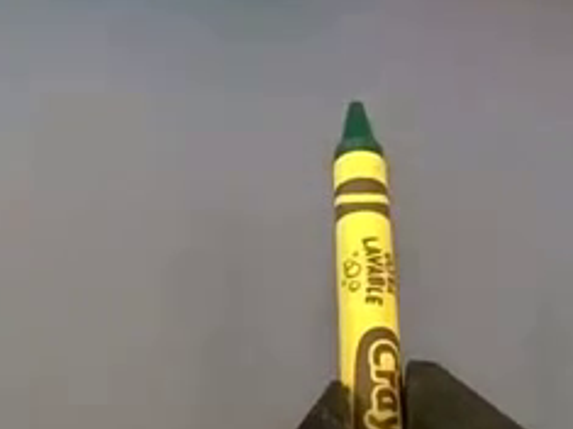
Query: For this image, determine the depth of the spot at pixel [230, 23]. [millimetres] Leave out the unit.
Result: 186
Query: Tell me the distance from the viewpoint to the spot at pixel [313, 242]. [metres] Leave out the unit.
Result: 0.146
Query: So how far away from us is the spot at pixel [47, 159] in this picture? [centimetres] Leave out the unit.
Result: 15.5
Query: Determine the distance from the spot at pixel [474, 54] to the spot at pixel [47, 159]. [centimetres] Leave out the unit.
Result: 9.8
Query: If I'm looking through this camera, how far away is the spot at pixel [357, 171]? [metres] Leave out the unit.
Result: 0.118
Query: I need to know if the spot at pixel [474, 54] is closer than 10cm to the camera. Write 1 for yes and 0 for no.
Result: 0
